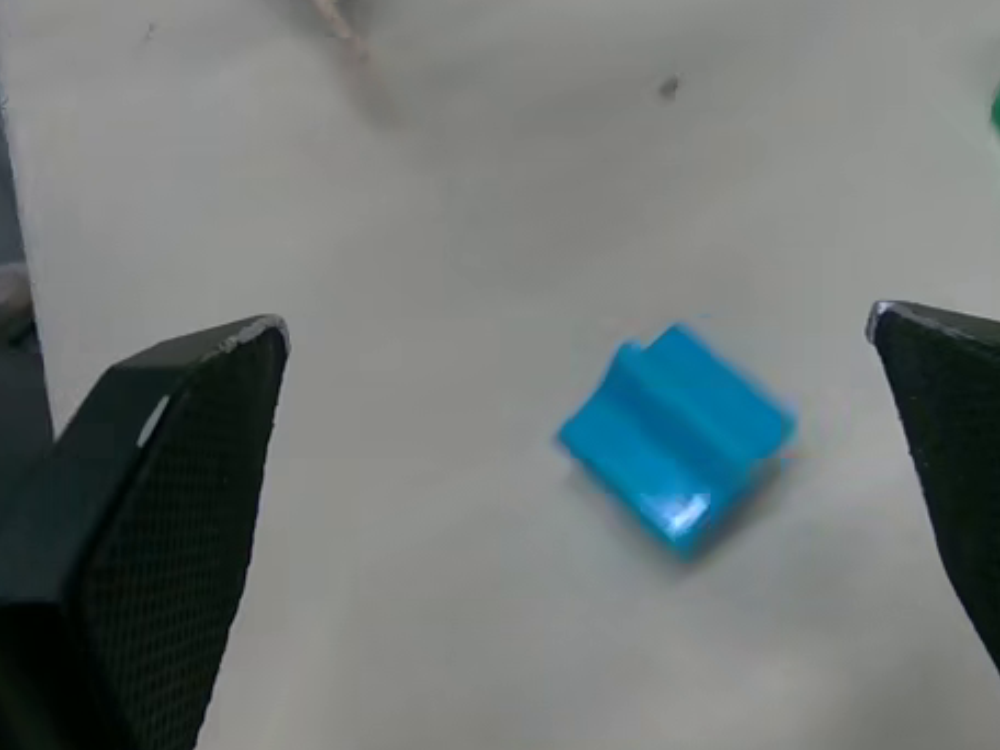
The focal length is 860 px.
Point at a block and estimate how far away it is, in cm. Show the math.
Position in the image: (680, 437)
Opposite edges: (604, 375), (747, 495)
Apparent size = √((747 - 604)² + (495 - 375)²) = 187 px
True size ≈ 3.2 cm
Distance = focal length × true size / apparent size = 860 × 3.2 / 187 = 14.7 cm
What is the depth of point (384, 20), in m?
0.244
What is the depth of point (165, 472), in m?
0.067
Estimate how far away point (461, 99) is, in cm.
22.5
